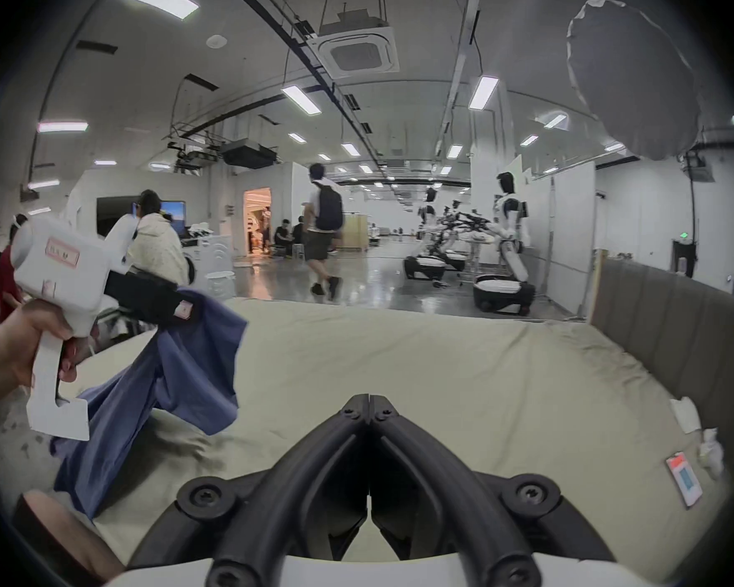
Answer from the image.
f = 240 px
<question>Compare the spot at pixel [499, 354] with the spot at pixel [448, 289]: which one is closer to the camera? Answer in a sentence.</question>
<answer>I'd say the spot at pixel [499, 354].</answer>
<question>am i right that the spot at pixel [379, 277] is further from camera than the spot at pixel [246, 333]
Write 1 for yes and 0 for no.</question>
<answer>1</answer>
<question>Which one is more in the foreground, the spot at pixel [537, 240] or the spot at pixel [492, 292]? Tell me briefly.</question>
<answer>Going with the spot at pixel [492, 292].</answer>
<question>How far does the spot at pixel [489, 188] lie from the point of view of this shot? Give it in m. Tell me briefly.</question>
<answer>5.18 metres.</answer>
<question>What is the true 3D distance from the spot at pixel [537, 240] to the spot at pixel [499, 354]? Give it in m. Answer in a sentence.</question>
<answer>My estimate is 3.57 metres.</answer>
